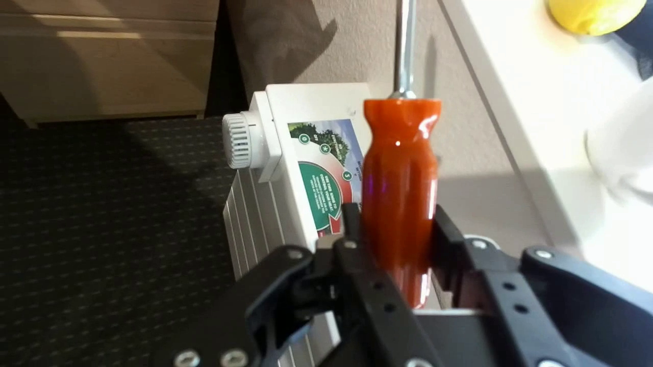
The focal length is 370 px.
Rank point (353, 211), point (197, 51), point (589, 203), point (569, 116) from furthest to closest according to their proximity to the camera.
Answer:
point (197, 51), point (569, 116), point (589, 203), point (353, 211)

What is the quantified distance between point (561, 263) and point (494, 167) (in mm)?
201

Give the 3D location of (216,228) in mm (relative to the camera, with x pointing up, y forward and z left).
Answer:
(-110, 954, 285)

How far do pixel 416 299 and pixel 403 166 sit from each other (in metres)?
0.054

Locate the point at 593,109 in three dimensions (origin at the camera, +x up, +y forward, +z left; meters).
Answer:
(0.062, 0.303, -0.214)

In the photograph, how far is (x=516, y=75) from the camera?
28.6cm

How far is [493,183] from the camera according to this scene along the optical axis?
0.999 feet

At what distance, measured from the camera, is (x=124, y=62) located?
2.615 ft

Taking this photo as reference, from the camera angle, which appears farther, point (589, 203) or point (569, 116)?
point (569, 116)

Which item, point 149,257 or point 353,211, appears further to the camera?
point 149,257

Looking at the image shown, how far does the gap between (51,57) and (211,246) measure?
51.7cm

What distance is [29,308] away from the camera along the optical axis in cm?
77.1

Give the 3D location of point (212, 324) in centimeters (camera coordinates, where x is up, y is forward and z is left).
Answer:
(-3.3, 8.9, 2.7)

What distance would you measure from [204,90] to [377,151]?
90.4 centimetres

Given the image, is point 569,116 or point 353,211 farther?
point 569,116

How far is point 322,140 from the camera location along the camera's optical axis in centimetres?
41.0

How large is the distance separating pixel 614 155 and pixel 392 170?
0.221m

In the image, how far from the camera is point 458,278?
0.128 metres

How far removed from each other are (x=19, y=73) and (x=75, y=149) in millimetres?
213

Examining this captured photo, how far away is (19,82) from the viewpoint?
0.766m

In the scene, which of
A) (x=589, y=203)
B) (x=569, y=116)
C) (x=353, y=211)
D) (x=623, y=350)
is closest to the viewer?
(x=623, y=350)

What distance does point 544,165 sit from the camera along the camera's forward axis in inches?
10.28

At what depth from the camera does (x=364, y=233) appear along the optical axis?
14.3 centimetres
